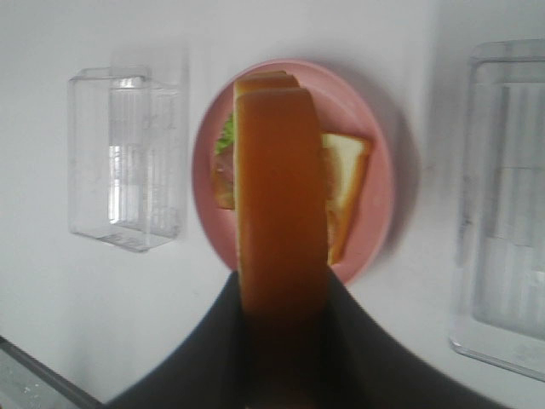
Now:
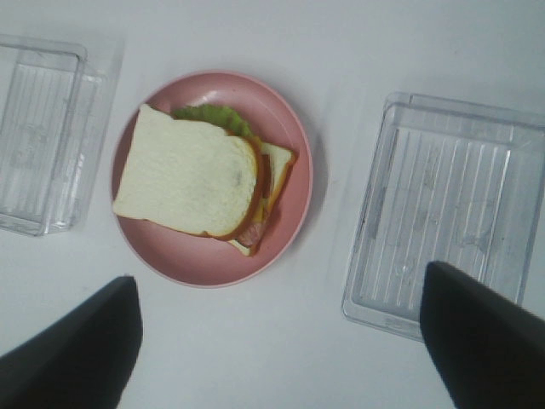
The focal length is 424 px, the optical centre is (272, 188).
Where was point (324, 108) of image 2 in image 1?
[403, 76]
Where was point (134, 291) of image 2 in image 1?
on the gripper
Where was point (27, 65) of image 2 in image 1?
[117, 90]
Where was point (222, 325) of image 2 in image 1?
hidden
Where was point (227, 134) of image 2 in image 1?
hidden
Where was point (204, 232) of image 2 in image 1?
hidden
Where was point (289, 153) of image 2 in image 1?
[358, 143]
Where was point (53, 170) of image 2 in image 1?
[152, 186]
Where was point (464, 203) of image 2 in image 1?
out of view
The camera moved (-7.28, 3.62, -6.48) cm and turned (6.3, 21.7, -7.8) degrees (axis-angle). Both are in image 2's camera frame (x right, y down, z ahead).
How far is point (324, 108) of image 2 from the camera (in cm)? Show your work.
Match in image 1: (403, 76)
Lens distortion: small
Corrected for the turn = (403, 76) rotated by (-6.3, -21.7, 7.8) degrees = (248, 136)
Disparity in x = 248 - 324 = -76 px
Pixels from centre = 248 - 272 = -24 px
Depth = (focal length · move right - pixels from centre · move ahead) / disparity = (424 · (-7.28) - (-24) · (-6.48)) / (-76) = (-3086.72 - 155.52) / (-76) = -3242.24 / (-76) = 42.7 cm
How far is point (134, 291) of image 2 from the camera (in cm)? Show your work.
Match in image 1: it moves with the camera, so can't triangulate
Depth ≈ 11.6 cm
